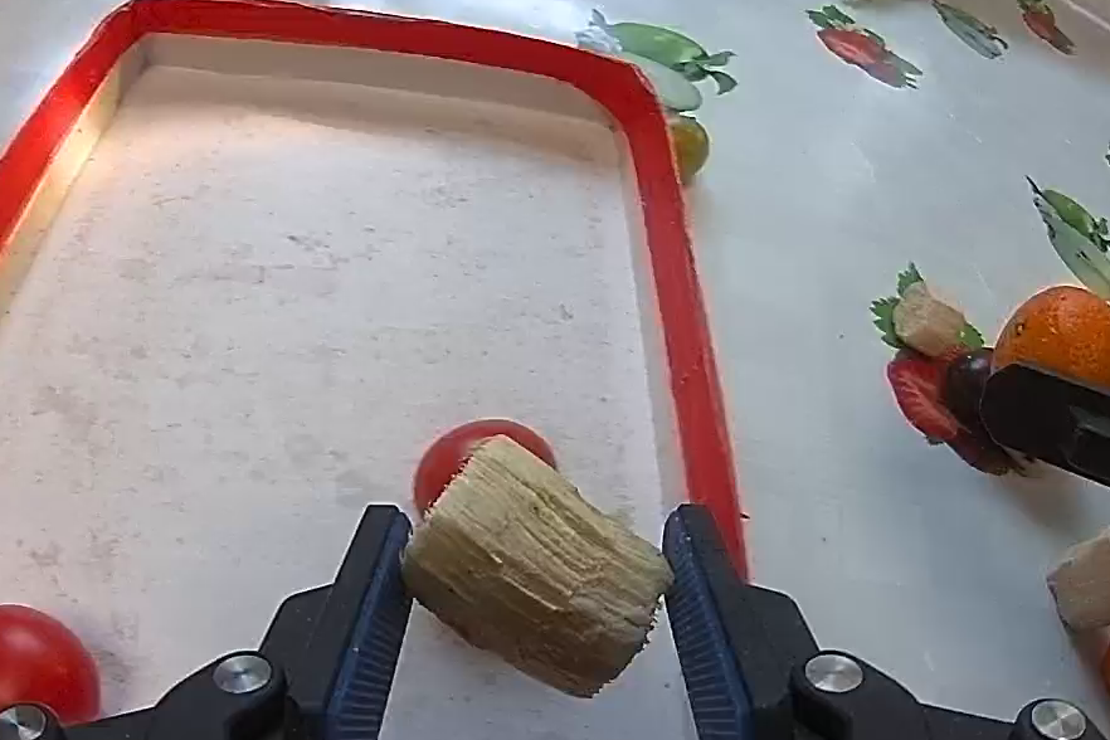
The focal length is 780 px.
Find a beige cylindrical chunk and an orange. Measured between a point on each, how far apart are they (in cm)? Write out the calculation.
Beige cylindrical chunk: at (514, 559), depth ≈ 10.5 cm
Orange: at (1074, 332), depth ≈ 13.8 cm
Difference across the image ≈ 12.4 cm
Depth difference = 13.8 - 10.5 = 3.3 cm
Straight-line distance = √(difference across the image² + depth difference²) = √(12.4² + 3.3²) = 12.8 cm
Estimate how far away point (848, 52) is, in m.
0.417
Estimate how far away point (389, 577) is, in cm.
10.5
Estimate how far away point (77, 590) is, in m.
0.148
